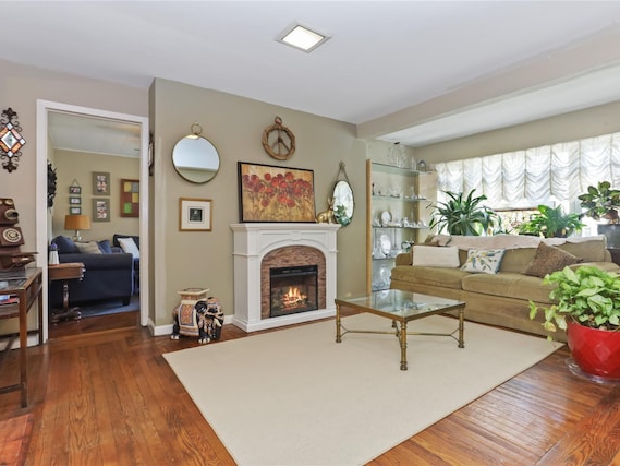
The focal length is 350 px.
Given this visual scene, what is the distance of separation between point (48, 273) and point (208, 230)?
161 cm

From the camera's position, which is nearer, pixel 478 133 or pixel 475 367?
pixel 475 367

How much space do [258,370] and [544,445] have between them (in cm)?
175

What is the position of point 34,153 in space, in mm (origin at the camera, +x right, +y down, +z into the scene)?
(-2412, -698, 3186)

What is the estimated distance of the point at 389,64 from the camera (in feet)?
10.4

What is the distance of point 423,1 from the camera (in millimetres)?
2240

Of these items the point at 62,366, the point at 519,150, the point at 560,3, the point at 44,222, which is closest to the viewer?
the point at 560,3

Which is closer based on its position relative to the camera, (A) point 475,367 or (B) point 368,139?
(A) point 475,367

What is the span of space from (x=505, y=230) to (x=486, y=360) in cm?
316

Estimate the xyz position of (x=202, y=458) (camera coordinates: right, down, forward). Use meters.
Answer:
(-0.48, 1.01, 1.61)

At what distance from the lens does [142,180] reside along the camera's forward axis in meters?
3.74

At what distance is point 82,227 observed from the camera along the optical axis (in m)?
6.35

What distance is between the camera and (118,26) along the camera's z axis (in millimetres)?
2583

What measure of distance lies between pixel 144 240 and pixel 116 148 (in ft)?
11.9

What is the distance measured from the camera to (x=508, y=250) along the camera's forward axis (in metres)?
4.14

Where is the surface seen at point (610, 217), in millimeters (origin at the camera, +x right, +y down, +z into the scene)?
(3392, -172, 3876)

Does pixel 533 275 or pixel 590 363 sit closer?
pixel 590 363

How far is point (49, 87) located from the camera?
3.27 metres

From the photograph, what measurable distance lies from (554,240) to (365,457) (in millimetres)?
3558

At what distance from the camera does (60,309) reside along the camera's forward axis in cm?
442

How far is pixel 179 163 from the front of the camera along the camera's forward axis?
11.7 ft

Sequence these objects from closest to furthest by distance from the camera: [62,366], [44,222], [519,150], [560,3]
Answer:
[560,3] → [62,366] → [44,222] → [519,150]

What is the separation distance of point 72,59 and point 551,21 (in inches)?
148
